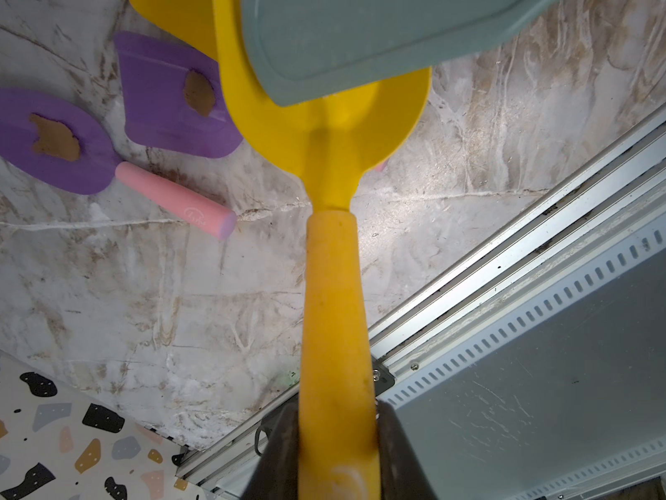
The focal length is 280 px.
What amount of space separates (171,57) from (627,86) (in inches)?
13.47

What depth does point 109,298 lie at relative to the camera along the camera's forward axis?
31.2cm

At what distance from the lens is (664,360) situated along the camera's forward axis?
33.4 cm

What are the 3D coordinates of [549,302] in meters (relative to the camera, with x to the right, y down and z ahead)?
(0.239, 0.054, 0.301)

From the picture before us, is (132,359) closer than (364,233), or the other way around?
(364,233)

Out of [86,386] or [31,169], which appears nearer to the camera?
[31,169]

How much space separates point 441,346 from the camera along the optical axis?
0.328 meters

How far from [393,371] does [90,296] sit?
1.173 ft

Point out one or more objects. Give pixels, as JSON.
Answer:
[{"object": "yellow trowel", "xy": [334, 298]}]

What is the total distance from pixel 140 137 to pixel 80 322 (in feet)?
0.781

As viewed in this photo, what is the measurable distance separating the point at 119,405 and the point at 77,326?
135 mm

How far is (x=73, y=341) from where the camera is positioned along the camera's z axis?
13.39 inches

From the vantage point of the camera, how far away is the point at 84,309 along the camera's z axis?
320 mm

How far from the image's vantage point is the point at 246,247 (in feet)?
0.927

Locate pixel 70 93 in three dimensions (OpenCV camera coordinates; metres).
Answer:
(-0.205, -0.114, 0.230)

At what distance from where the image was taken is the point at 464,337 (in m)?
0.323

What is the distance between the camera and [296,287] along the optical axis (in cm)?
30.1

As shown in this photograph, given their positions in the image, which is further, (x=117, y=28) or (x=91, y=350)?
(x=91, y=350)
